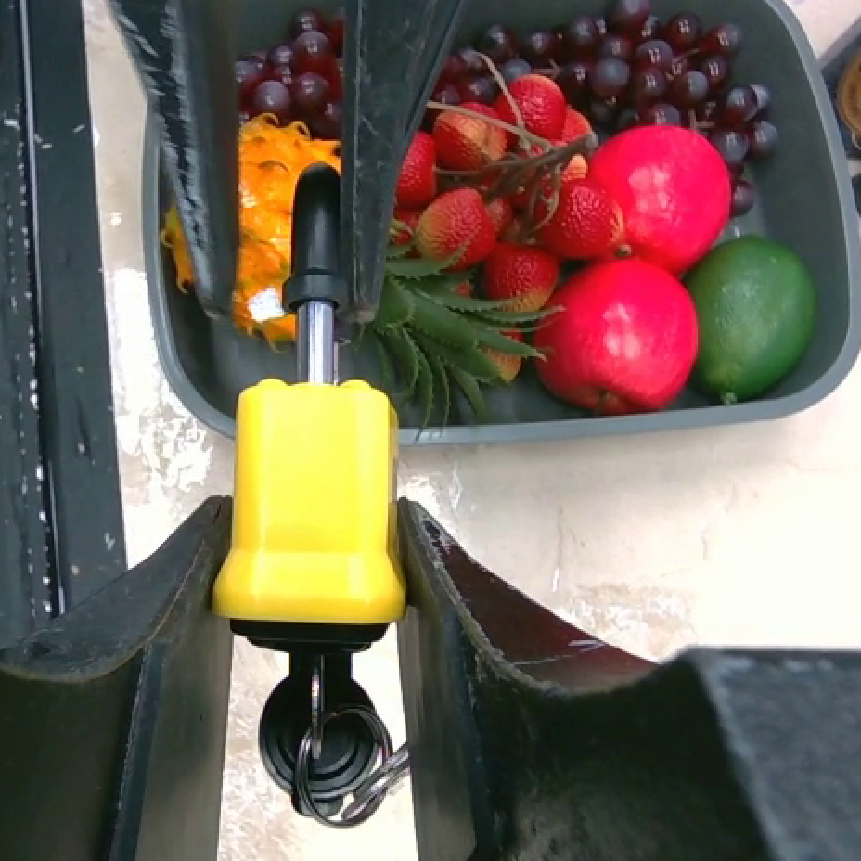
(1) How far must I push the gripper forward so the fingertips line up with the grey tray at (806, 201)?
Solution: I'd say 25.7 cm.
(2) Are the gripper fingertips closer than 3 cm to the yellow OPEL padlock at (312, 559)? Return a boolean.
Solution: False
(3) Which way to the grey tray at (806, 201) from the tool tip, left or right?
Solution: Pretty sure it's right.
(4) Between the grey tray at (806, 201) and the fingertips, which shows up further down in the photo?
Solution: In the photo, the fingertips appear further down.
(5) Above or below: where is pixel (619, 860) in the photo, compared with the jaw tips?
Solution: Pixel (619, 860) appears below the jaw tips in the photo.
